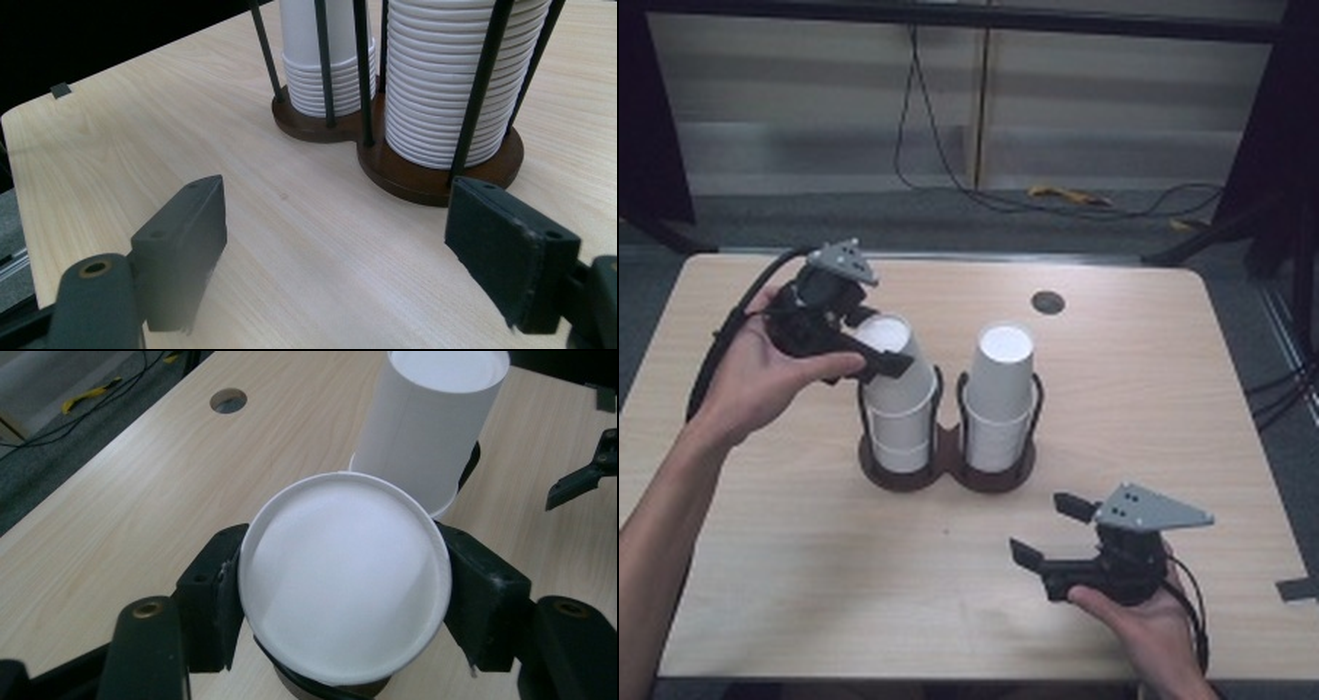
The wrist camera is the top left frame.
What distance is the surface at 439,303 from the camera at? Tell me briefly.
That's 5.9 inches.
What distance is the dark brown wooden holder at 408,175 from the camera at? Tell me briefly.
That's 7.8 inches.
What distance is the pale wooden counter at 145,122 from the camera at? Tell me briefly.
That's 12.7 inches.
What distance is the surface at 594,178 from the camera at? Tell me briefly.
That's 7.5 inches.
What distance is the surface at 105,55 from the camera at? Tell me briefly.
That's 29.6 inches.
What distance is the surface at 416,106 from the camera at? Tell me briefly.
That's 6.9 inches.
Any idea how far the surface at 439,303 is from the pale wooden counter at 145,122? Tell me briefly.
Close to 12.2 inches.
